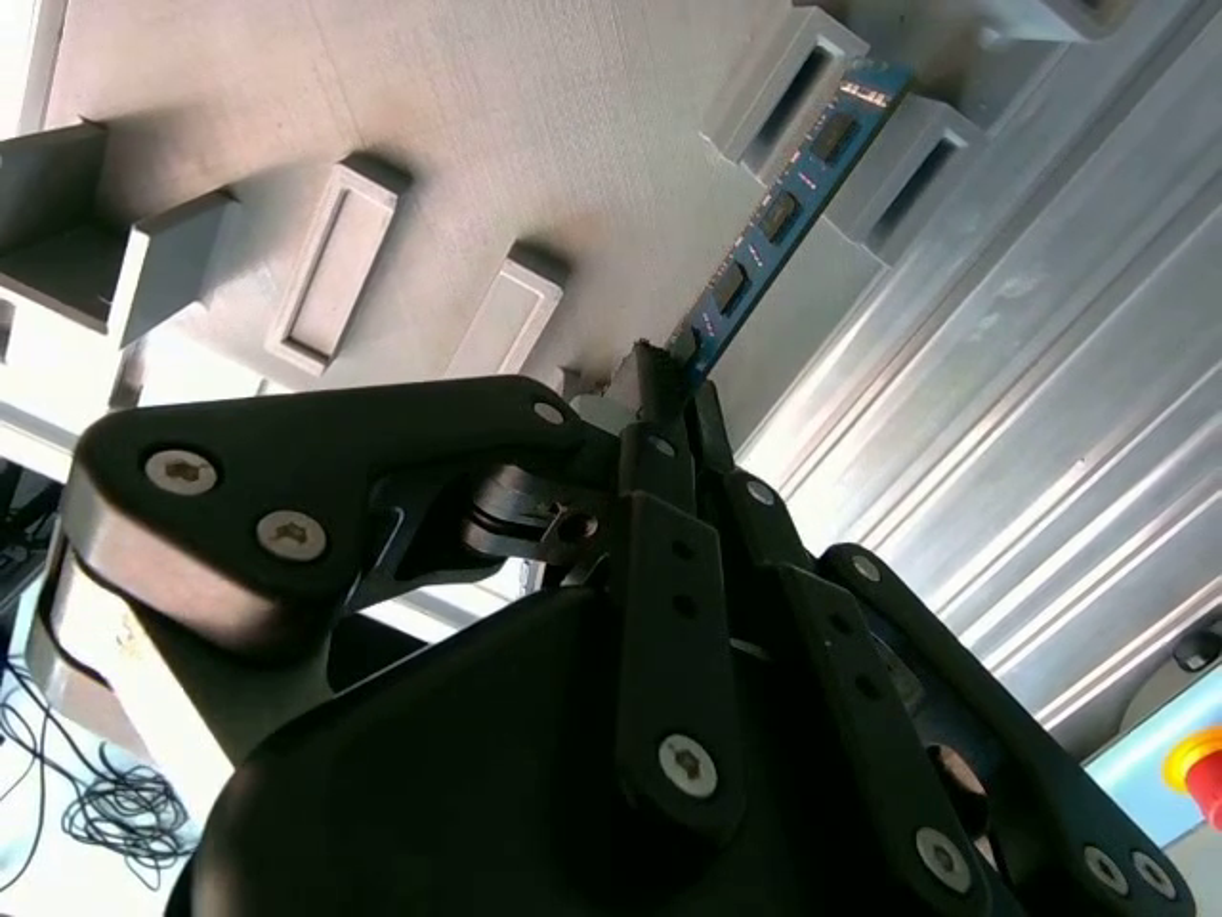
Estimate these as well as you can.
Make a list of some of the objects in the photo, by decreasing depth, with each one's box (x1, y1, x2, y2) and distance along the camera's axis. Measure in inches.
1. black cable bundle: [0, 659, 195, 894]; 60.6 in
2. gray rectangular block: [445, 246, 565, 378]; 8.0 in
3. gray rectangular block: [265, 157, 411, 374]; 7.6 in
4. gray open box: [0, 124, 233, 350]; 7.5 in
5. gray rectangular block: [825, 94, 983, 264]; 6.7 in
6. gray rectangular block: [703, 6, 869, 183]; 6.5 in

